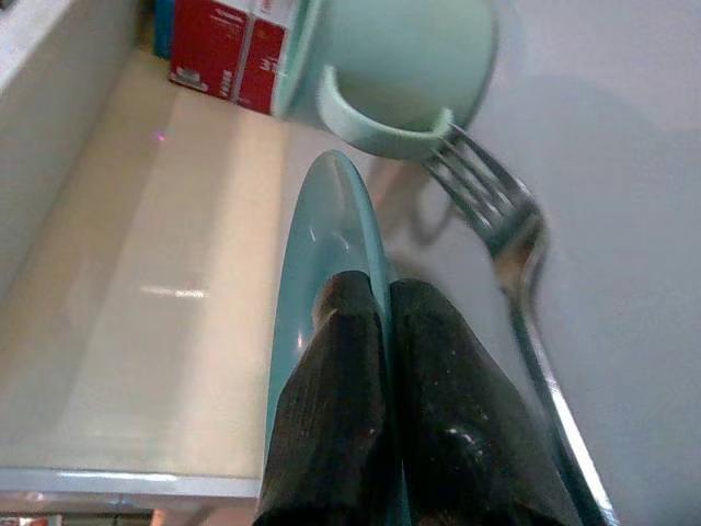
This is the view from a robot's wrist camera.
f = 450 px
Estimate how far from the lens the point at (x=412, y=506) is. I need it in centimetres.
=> About 6.3 cm from the camera.
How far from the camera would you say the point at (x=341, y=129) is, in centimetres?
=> 16.1 cm or so.
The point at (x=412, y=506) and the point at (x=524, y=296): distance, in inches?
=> About 3.1 in apart.
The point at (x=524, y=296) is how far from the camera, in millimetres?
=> About 126 mm from the camera.
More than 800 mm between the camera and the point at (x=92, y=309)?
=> Nope
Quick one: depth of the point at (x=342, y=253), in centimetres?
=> The depth is 19.7 cm.
